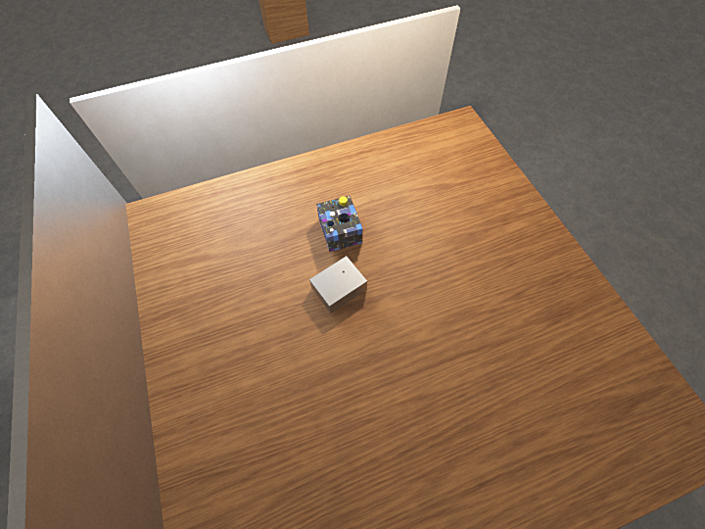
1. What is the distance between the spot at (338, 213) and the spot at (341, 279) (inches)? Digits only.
7.4
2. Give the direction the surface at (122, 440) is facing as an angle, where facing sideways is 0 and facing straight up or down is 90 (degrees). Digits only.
0
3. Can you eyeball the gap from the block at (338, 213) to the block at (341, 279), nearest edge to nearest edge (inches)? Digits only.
2.1
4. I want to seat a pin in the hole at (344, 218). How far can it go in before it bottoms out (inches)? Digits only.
1.0
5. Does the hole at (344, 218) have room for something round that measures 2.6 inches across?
No
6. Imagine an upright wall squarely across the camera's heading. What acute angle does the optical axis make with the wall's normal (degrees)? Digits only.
61
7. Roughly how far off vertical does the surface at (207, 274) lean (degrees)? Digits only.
90
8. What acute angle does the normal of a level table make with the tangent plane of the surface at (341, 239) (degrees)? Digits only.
1
